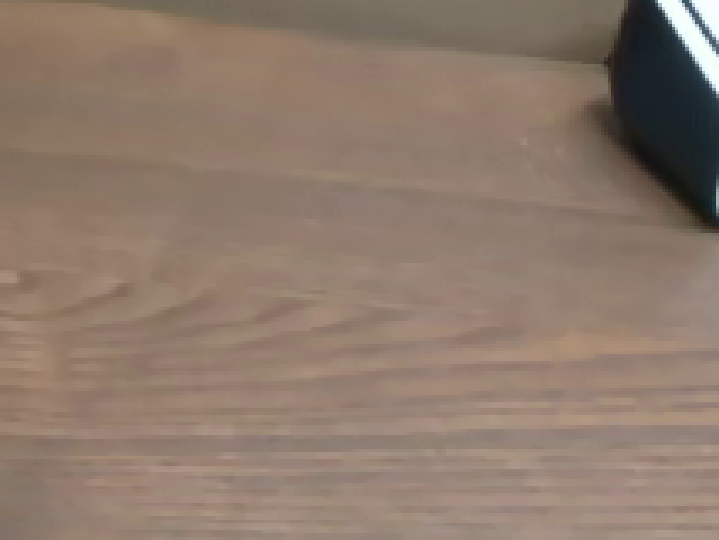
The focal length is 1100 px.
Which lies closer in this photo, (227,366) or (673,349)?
(227,366)

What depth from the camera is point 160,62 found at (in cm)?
55.4

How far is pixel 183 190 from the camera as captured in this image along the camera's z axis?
457 millimetres

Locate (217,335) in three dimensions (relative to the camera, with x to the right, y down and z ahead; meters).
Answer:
(-0.050, 0.022, 0.384)

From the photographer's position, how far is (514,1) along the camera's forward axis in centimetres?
61.6

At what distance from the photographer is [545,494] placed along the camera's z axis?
34.7 centimetres

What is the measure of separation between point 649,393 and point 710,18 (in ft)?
0.638

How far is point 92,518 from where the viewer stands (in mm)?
312

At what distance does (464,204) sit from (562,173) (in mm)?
64

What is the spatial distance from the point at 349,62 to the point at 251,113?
0.285 feet

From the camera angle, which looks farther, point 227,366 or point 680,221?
point 680,221

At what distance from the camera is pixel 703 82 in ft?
1.561

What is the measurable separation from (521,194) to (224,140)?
13.7 cm

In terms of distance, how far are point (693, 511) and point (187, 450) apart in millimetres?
157

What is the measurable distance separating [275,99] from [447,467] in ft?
0.818

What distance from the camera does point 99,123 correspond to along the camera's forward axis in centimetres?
49.6

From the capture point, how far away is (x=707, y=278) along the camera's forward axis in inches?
18.15

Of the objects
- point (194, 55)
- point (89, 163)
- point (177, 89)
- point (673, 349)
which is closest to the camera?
point (673, 349)

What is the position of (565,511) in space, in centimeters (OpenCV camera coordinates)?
(6.2, 7.2, 34.2)

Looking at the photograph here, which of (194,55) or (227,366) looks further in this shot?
(194,55)

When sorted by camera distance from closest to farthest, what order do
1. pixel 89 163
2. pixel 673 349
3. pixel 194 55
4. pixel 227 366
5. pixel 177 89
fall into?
pixel 227 366
pixel 673 349
pixel 89 163
pixel 177 89
pixel 194 55

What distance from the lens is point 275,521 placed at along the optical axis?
12.64 inches

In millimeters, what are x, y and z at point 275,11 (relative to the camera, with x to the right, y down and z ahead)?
(-49, -149, 620)
